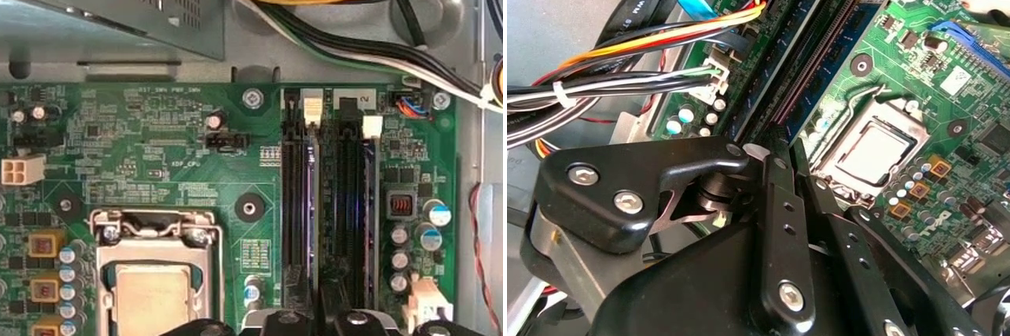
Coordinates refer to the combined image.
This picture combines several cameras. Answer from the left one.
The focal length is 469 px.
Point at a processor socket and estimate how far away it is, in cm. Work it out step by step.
Position in the image: (151, 287)
Endpoints: (95, 286), (223, 279)
Apparent size = sqrt((223 - 95)**2 + (286 - 279)**2) = 128 px
True size ~ 5.0 cm
Depth = focal length * true size / apparent size = 469 * 5.0 / 128 = 18.3 cm
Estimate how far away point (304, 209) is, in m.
0.174
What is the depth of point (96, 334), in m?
0.187
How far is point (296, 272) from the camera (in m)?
0.155
